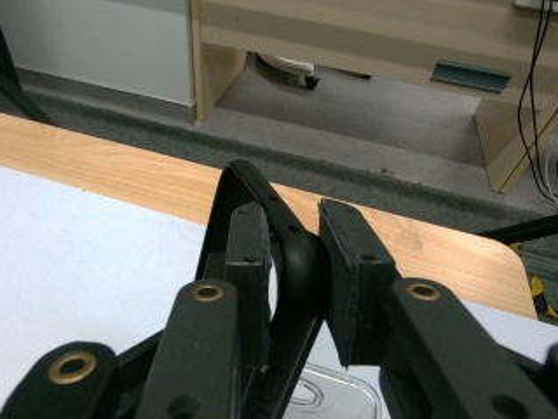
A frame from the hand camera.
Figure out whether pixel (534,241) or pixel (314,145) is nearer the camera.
pixel (534,241)
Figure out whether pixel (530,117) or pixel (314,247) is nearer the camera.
pixel (314,247)
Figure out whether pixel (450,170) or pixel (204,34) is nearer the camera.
pixel (204,34)
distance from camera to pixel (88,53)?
1.42 meters
